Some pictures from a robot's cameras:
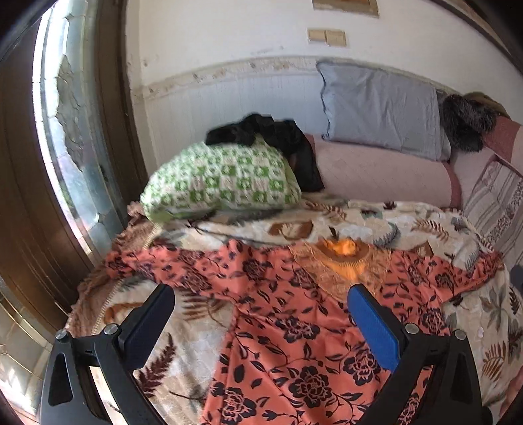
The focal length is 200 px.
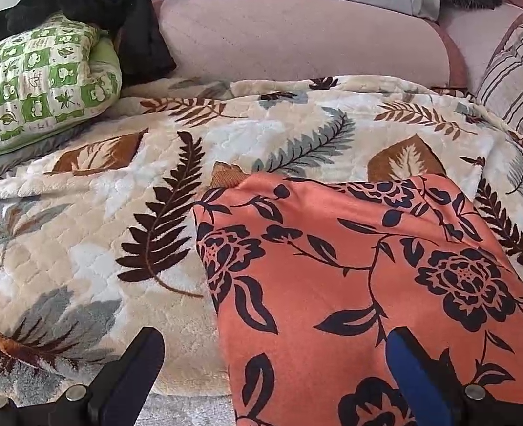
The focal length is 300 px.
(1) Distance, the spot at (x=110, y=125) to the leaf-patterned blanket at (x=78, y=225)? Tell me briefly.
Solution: About 22.1cm, straight-line.
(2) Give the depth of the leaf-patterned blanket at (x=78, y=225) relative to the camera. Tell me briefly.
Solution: Depth: 26.0cm.
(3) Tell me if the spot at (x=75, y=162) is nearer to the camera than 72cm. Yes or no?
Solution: Yes.
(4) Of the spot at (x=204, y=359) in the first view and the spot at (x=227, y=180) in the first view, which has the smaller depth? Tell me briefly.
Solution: The spot at (x=204, y=359) in the first view.
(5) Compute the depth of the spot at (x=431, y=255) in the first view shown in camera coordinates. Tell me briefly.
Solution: Its depth is about 44.6cm.
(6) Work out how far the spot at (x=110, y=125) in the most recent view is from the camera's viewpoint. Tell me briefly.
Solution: The depth is 41.5cm.
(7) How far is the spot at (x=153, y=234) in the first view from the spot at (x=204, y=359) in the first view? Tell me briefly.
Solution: I get 45.4cm.
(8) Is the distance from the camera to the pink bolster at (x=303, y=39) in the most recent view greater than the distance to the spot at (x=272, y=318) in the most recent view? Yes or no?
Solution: Yes.
